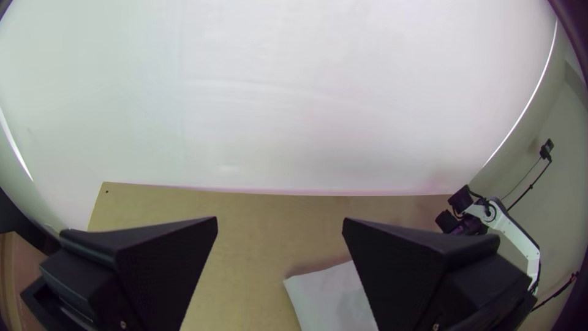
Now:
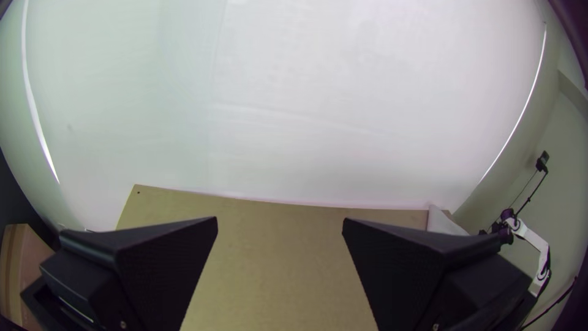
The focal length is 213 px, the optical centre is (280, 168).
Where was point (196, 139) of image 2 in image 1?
[161, 126]
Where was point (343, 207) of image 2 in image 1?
[340, 195]
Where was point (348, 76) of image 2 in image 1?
[352, 41]
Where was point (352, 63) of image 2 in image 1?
[357, 25]
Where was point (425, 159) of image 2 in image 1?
[433, 141]
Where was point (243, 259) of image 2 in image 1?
[226, 266]
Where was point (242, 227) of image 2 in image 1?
[223, 226]
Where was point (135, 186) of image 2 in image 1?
[104, 184]
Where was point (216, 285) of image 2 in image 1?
[197, 298]
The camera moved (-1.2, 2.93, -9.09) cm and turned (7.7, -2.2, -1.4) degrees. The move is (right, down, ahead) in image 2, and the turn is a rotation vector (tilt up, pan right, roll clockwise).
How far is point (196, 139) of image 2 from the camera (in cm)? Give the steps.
In image 1: (161, 126)
Lens distortion: too large to triangulate
Estimated depth ≈ 42.5 cm
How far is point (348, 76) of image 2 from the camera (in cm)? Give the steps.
In image 1: (352, 41)
Lens distortion: too large to triangulate
Estimated depth ≈ 36.9 cm
